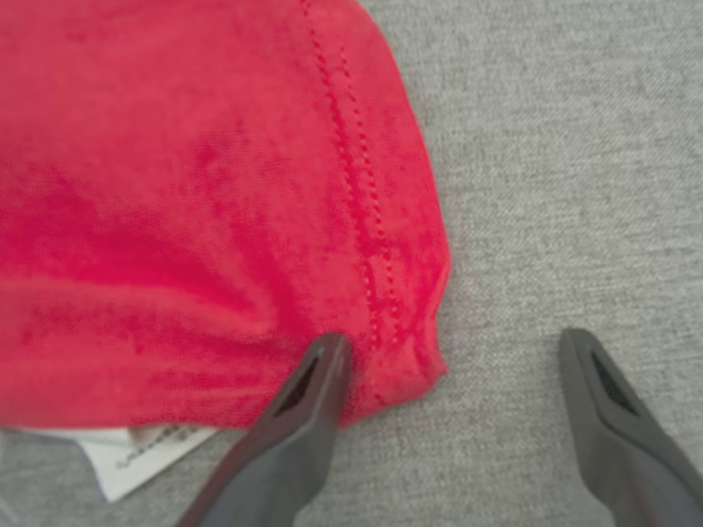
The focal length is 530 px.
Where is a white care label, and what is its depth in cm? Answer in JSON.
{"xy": [136, 454], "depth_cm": 9.5}
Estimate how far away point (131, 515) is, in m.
0.092
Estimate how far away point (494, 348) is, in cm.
10.1
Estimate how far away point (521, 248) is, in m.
0.107
